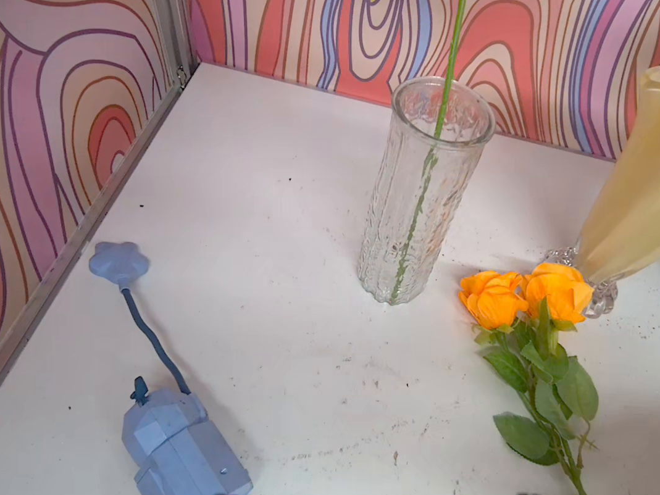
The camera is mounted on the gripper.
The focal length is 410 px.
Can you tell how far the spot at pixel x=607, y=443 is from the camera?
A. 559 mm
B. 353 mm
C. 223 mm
B
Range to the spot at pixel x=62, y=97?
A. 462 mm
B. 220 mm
A
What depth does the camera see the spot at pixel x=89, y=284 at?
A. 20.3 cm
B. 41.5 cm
B
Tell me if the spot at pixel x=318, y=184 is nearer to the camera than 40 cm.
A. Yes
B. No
B
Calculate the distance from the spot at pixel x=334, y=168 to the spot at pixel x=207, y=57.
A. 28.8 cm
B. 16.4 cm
A
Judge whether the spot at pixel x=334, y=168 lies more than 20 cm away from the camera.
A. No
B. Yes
B
